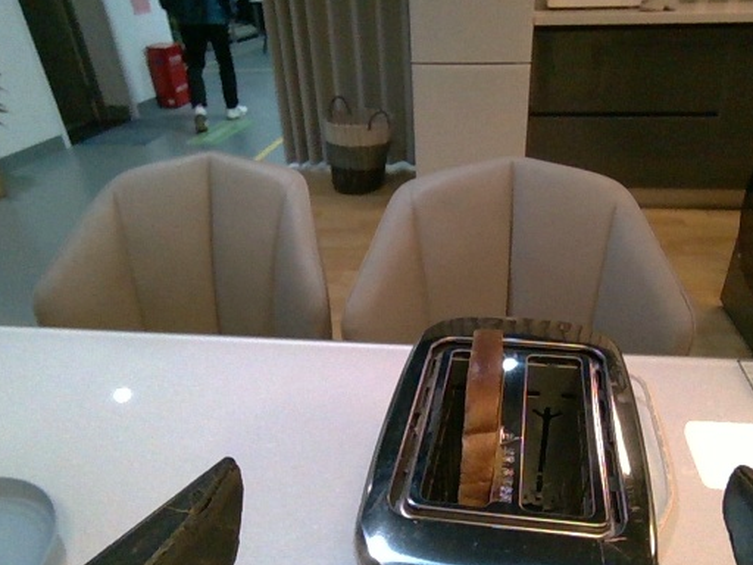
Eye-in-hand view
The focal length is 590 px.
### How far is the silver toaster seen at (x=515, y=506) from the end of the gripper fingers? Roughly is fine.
21 cm

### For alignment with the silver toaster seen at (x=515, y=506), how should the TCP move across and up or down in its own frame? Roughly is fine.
right: 3 cm / down: 15 cm

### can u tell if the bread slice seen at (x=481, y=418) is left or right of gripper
right

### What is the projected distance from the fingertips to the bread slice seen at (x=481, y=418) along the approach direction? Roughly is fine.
17 cm

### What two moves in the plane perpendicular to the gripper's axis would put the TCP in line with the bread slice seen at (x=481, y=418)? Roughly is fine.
right: 2 cm / down: 12 cm

